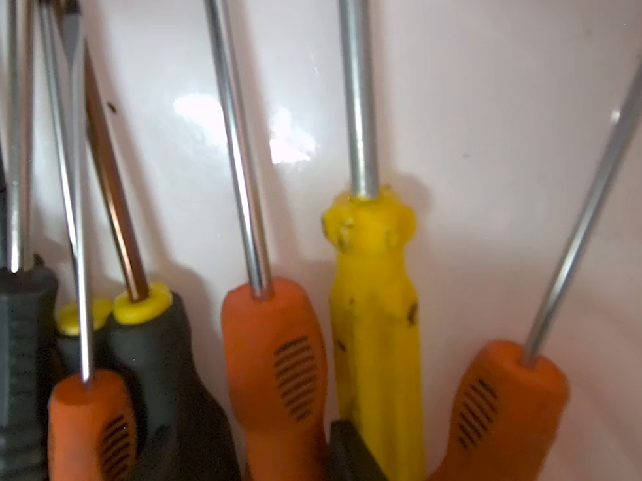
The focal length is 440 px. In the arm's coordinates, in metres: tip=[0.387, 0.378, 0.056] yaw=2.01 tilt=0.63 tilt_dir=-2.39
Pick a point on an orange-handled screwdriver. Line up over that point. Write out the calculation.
Orange-handled screwdriver: at (276, 348)
Going straight down, the gripper lands at: (266, 446)
Offset right in the picture: about 0.004 m
Offset up in the picture: about 0.020 m
Picture right, in the arm's axes = (cos(yaw), sin(yaw)) = (cos(2.01), sin(2.01)) = (-0.425, 0.905)
Picture up, in the arm's axes = (-sin(yaw), cos(yaw)) = (-0.905, -0.425)
Move = offset right * picture right + offset up * picture up = 0.004 * (-0.425, 0.905) + 0.020 * (-0.905, -0.425) = (-0.020, -0.005) m
Goal = tip + move = (0.387, 0.378) + (-0.020, -0.005) = (0.367, 0.373) m
Length of the move = sqrt((-0.020)^2 + (-0.005)^2) = 0.021 m
Lined up to begin with (within 0.02 m)? 0.021 >= 0.02, so no
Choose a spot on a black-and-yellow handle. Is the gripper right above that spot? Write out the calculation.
Black-and-yellow handle: at (168, 348)
Going straight down, the gripper lands at: (266, 446)
Offset right in the picture: about -0.022 m
Offset up in the picture: about 0.019 m
Picture right, in the arm's axes = (cos(yaw), sin(yaw)) = (cos(2.01), sin(2.01)) = (-0.425, 0.905)
Picture up, in the arm's axes = (-sin(yaw), cos(yaw)) = (-0.905, -0.425)
Move = offset right * picture right + offset up * picture up = -0.022 * (-0.425, 0.905) + 0.019 * (-0.905, -0.425) = (-0.008, -0.028) m
Goal = tip + move = (0.387, 0.378) + (-0.008, -0.028) = (0.379, 0.350) m
Length of the move = sqrt((-0.008)^2 + (-0.028)^2) = 0.029 m
Lined up (within 0.02 m)? 0.029 >= 0.02, so no
